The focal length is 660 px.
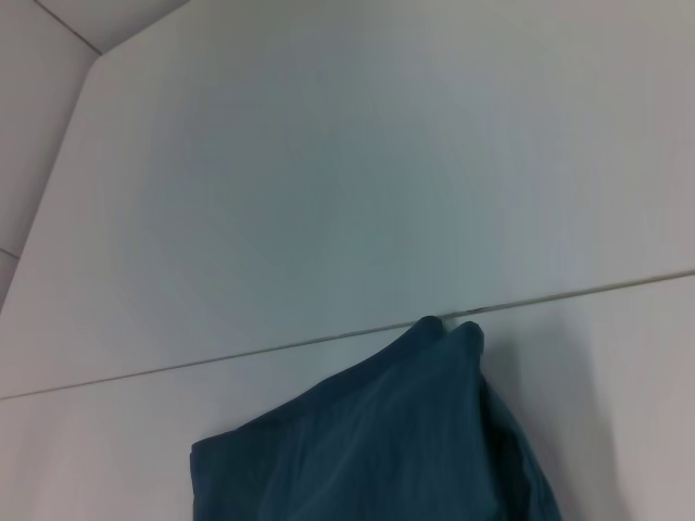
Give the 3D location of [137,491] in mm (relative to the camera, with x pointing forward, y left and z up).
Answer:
(578, 188, -199)

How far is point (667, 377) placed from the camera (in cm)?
36.7

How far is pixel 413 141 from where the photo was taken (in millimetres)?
575

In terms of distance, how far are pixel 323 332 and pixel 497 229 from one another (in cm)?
16.3

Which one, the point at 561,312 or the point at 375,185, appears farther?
the point at 375,185

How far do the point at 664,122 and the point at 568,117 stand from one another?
6.9 cm

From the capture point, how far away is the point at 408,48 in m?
0.638

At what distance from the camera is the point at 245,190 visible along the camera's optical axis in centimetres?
69.3

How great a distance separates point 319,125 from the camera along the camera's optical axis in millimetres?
668

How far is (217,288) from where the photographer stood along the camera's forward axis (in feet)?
2.113

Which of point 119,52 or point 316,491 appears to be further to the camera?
point 119,52

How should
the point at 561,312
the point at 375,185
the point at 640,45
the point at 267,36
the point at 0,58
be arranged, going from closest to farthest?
the point at 561,312 → the point at 640,45 → the point at 375,185 → the point at 267,36 → the point at 0,58

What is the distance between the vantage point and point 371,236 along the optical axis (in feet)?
1.811

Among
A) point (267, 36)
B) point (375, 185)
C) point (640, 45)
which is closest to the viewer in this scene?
point (640, 45)

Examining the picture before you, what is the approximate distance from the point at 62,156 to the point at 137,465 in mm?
606

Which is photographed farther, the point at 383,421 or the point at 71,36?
the point at 71,36

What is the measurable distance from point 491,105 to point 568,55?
0.068 meters

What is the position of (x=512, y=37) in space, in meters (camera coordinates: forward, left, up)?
(0.562, -0.134, 0.192)

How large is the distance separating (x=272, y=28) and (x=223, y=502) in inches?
22.14

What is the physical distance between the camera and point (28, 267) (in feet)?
2.991

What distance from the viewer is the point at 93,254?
2.690ft

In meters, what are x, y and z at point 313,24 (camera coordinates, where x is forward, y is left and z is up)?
(0.762, 0.047, 0.276)

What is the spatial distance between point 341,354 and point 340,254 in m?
0.094
